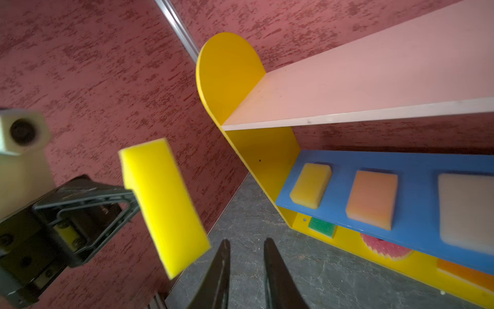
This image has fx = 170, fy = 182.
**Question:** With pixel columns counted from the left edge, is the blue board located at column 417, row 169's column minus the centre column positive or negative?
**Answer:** positive

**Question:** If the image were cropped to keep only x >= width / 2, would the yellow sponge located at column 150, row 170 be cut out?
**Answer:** yes

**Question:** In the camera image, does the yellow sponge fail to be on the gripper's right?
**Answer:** yes

